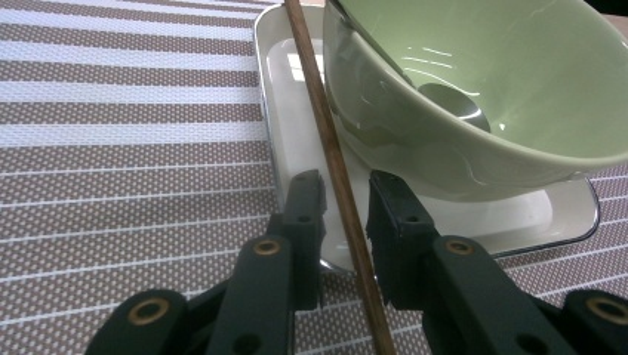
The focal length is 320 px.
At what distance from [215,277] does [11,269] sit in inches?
2.44

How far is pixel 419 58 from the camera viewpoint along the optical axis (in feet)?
0.552

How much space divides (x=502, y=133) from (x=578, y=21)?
2.12 inches

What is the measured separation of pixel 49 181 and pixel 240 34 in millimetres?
117

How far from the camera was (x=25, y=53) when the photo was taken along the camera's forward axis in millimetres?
142

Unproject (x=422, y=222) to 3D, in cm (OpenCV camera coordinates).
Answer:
(2.4, 1.0, 7.1)

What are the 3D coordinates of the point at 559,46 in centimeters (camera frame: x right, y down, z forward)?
(10.8, -5.8, 14.1)

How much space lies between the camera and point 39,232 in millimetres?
107

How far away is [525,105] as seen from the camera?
0.503ft

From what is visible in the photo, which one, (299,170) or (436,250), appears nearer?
(436,250)

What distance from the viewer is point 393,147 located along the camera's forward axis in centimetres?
10.8

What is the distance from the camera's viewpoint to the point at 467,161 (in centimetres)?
9.2

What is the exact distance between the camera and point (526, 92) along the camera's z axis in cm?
15.3

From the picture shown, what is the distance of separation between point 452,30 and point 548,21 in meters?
0.040

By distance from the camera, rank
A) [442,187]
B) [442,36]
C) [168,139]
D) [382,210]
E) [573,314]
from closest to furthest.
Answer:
[573,314] → [382,210] → [442,187] → [168,139] → [442,36]

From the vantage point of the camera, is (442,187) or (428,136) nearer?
(428,136)

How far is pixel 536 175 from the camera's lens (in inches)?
3.51

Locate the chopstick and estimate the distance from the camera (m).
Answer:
(326, 139), 0.111 m
